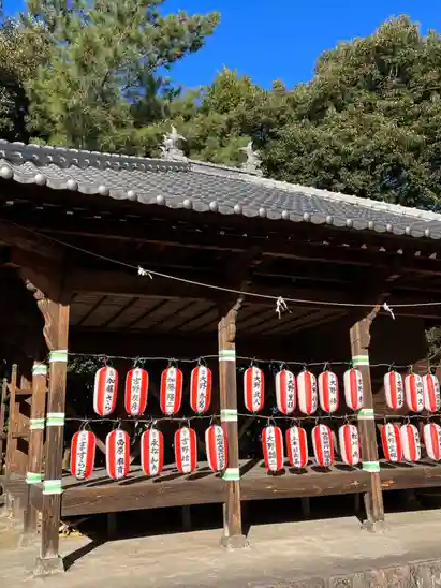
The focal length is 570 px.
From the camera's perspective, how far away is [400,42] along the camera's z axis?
78.8 feet

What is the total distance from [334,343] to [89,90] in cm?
1368

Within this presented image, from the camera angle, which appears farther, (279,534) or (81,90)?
(81,90)

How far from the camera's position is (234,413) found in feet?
20.5

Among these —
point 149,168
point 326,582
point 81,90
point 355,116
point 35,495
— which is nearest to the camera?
point 326,582

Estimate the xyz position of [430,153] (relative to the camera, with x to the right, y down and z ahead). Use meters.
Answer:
(8.20, -5.46, 22.07)

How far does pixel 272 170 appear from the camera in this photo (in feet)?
81.1

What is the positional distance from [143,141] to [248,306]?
44.5ft

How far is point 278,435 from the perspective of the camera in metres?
6.88

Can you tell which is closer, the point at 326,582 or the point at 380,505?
the point at 326,582

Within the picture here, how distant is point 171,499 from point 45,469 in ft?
4.60

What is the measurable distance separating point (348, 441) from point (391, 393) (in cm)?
94

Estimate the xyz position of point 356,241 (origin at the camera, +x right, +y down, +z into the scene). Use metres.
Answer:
(1.50, -0.57, 6.24)

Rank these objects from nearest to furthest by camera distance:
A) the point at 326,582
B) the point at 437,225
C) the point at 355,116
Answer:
the point at 326,582
the point at 437,225
the point at 355,116

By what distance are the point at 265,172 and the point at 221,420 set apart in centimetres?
1927

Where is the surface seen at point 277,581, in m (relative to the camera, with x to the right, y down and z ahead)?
(0.46, 2.30, 4.55)

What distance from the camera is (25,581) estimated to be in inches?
192

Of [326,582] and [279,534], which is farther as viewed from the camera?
[279,534]

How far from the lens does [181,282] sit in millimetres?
6382

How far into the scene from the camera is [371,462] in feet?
22.7

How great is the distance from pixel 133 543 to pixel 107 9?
789 inches

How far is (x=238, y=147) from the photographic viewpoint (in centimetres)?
2246

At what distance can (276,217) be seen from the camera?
543 centimetres
